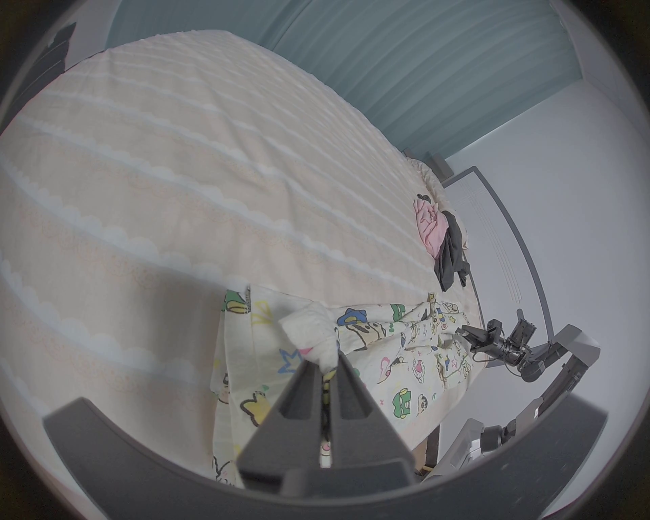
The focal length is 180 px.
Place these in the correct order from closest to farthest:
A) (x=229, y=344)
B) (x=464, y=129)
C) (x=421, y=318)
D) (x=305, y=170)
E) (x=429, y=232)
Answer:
(x=229, y=344) < (x=305, y=170) < (x=421, y=318) < (x=429, y=232) < (x=464, y=129)

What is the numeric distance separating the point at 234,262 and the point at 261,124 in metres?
0.255

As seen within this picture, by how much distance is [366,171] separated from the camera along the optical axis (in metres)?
0.445

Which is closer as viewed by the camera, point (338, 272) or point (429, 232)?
point (338, 272)

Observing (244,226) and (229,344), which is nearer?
(229,344)

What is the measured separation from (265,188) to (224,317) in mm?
153

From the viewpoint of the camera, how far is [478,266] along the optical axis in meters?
1.007

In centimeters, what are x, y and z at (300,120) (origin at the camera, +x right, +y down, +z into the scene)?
(-5.5, -32.1, 33.8)

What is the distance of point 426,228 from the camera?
529mm

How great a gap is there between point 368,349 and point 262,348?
114 mm

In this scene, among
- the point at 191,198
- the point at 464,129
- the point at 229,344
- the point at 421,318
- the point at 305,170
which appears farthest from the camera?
the point at 464,129

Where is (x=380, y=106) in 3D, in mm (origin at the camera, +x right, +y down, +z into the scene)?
(424, -1149, 1019)

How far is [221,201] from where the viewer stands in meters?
0.159

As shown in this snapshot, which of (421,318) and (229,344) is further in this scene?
(421,318)

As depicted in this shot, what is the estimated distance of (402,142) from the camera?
4.346 ft

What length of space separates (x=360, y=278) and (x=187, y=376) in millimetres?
221

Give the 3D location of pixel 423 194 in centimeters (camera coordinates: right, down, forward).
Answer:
(55.6, -36.8, 87.2)

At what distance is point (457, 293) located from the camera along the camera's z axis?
62.3cm

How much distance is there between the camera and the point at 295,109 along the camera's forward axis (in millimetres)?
346

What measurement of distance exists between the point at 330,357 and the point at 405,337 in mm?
203

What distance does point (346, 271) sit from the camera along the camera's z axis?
23.2 cm

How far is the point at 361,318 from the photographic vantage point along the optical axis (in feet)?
0.669

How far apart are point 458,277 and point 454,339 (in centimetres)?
46.2
